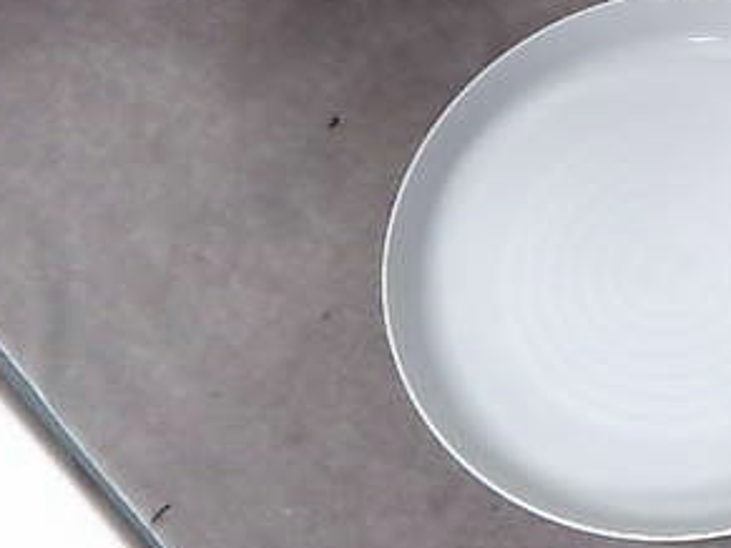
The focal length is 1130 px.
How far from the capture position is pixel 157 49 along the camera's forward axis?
48.0 cm

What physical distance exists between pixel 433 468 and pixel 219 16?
0.21 meters

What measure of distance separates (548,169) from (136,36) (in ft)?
0.63

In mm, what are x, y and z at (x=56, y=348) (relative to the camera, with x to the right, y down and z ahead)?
(-119, 29, 443)

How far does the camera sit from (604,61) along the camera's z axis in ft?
1.32

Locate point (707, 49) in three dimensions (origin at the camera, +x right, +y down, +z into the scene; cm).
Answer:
(11.6, -7.6, 39.0)

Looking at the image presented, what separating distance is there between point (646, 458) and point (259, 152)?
0.628 ft

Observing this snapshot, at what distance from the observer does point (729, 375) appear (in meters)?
0.35

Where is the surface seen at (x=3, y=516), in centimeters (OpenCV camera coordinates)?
(-13.4, 9.0, 42.1)

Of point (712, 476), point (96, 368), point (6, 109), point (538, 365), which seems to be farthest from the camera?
point (6, 109)

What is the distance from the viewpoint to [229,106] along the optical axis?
0.46 m

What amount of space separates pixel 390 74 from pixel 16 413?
0.19 meters

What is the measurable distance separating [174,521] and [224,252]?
0.337ft

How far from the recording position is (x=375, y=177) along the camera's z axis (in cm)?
42.3

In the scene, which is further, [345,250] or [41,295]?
[41,295]

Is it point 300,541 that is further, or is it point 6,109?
point 6,109

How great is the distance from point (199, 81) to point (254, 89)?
0.03m

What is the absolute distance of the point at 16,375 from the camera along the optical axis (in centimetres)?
45.1

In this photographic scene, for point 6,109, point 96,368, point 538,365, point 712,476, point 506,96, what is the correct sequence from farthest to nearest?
point 6,109
point 96,368
point 506,96
point 538,365
point 712,476

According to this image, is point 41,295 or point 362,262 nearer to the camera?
point 362,262

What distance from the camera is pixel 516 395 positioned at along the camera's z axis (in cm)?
37.0

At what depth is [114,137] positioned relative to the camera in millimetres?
471

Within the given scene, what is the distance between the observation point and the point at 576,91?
40.3 centimetres
